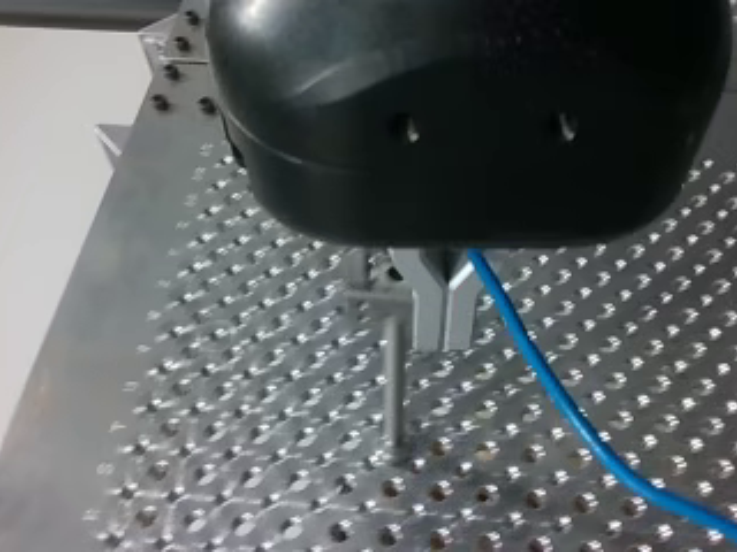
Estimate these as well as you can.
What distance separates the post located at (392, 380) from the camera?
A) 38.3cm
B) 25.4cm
B
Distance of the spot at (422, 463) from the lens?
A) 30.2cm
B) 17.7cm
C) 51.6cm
A
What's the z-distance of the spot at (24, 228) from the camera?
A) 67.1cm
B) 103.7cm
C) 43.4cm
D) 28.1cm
C
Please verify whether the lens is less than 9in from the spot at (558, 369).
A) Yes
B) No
B
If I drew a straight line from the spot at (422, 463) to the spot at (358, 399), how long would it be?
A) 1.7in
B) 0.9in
A
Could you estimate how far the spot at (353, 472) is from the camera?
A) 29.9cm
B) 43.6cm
A
